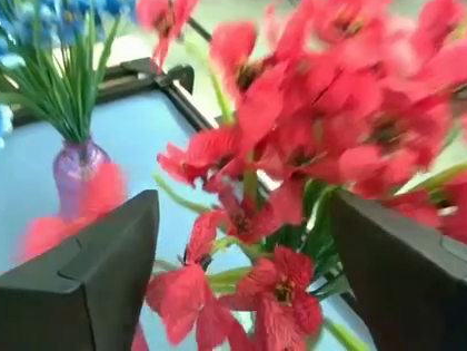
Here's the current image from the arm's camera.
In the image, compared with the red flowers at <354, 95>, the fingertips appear lower.
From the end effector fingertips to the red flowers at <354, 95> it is 47 mm.
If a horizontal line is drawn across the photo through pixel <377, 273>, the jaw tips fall above it.
